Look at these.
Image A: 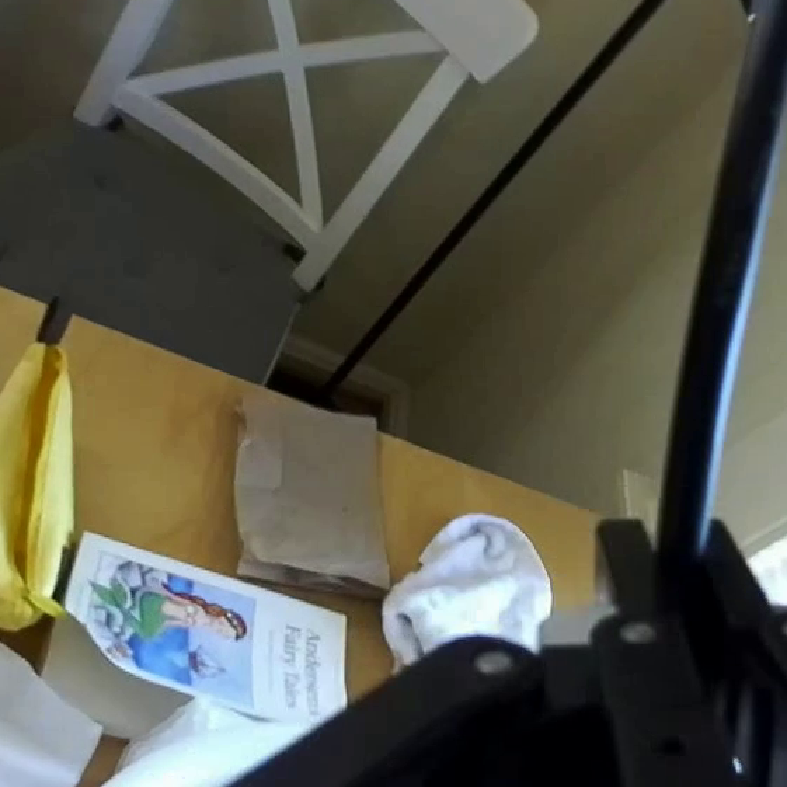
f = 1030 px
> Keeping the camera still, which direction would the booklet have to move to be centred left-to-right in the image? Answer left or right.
right
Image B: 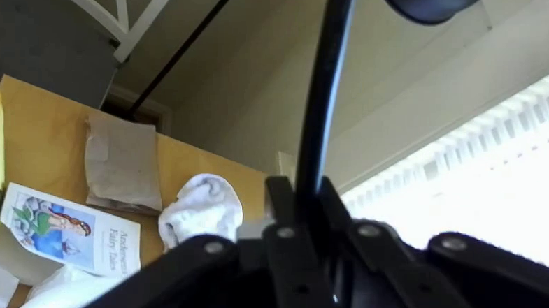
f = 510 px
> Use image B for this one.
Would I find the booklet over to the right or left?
left
